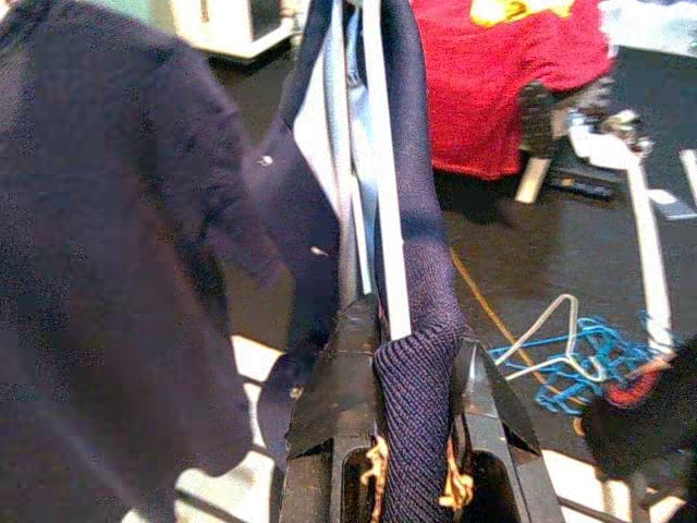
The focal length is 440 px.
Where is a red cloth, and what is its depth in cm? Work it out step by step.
Position in the image: (480, 65)
Edge pixels: (512, 22), (512, 172)
Span in the image = 172 - 22 = 150 px
True span ≈ 36.4 cm
Depth = focal length * true span / span in the image = 440 * 36.4 / 150 = 106.8 cm
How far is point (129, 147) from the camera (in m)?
0.282
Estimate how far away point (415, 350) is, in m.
0.071
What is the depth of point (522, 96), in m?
0.948
